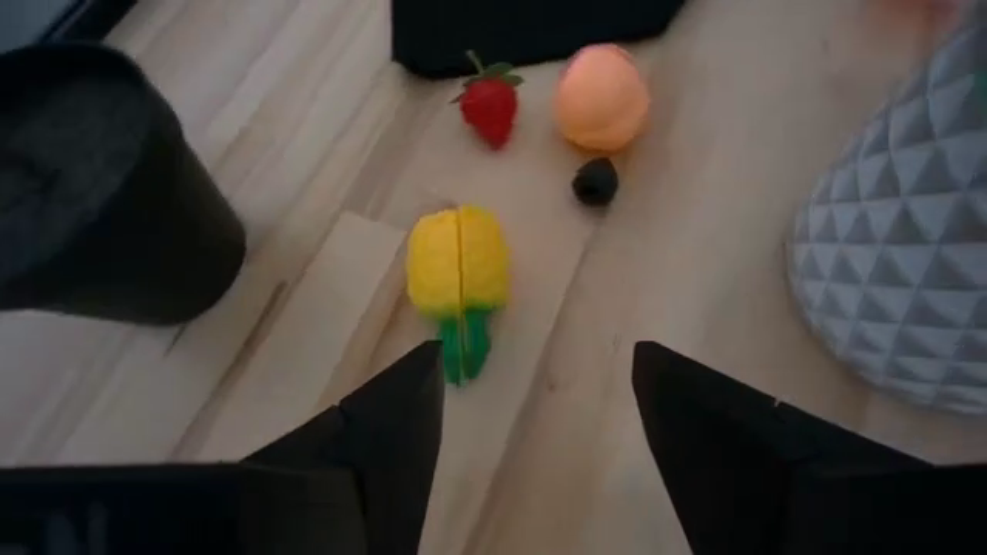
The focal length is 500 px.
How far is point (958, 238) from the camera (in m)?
0.140
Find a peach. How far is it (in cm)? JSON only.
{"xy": [602, 96], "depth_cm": 24.3}
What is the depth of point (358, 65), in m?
0.326
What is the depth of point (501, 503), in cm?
21.9
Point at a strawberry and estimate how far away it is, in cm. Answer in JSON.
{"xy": [489, 108], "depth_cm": 27.1}
